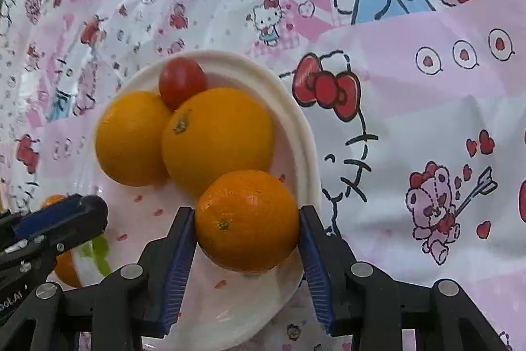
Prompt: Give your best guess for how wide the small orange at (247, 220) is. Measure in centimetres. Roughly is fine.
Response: Around 4 cm

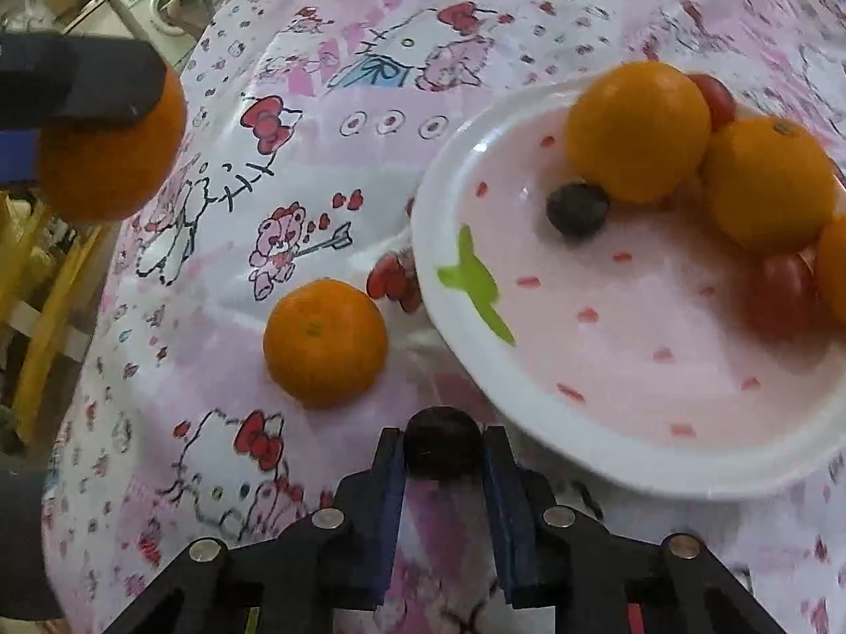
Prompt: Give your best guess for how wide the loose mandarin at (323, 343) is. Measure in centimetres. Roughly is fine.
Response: Around 4 cm

